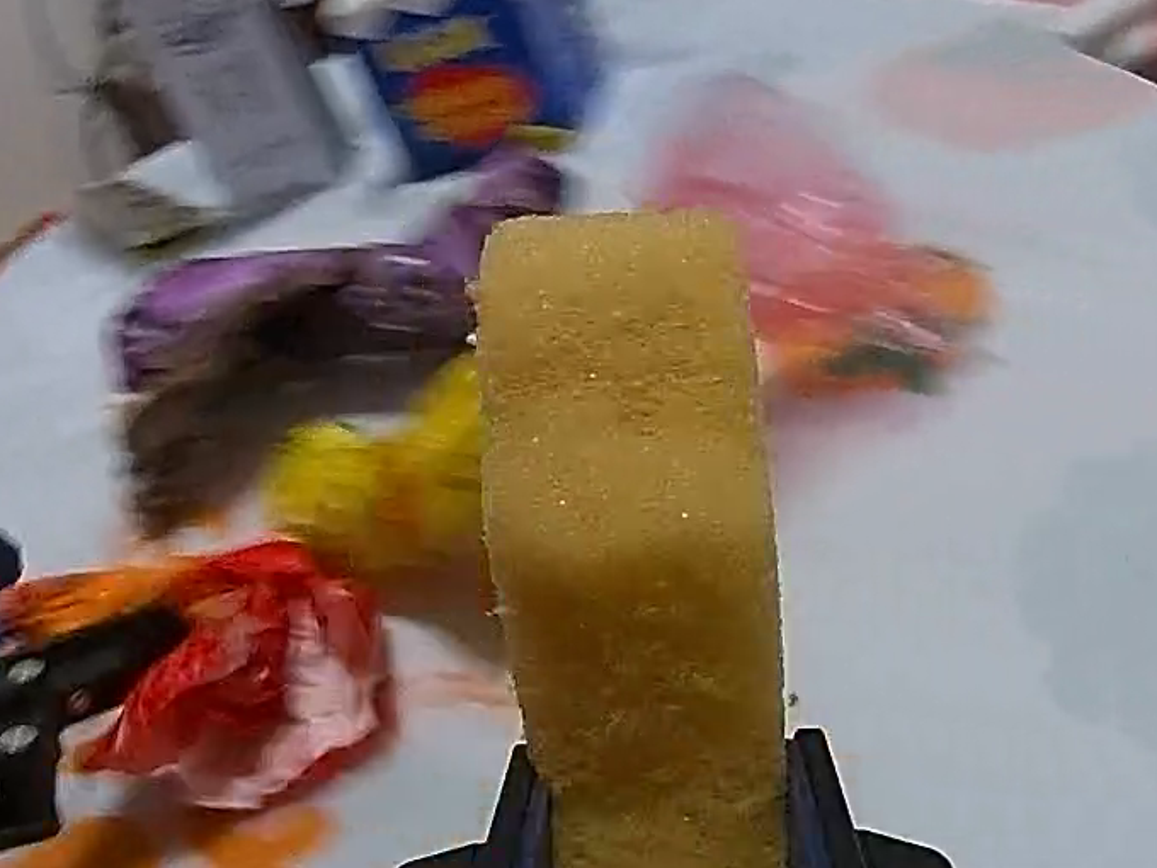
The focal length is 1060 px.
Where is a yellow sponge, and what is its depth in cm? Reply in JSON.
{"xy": [626, 492], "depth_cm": 10.1}
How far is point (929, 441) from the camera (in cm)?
20.4
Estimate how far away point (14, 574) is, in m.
0.25
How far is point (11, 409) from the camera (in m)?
0.36
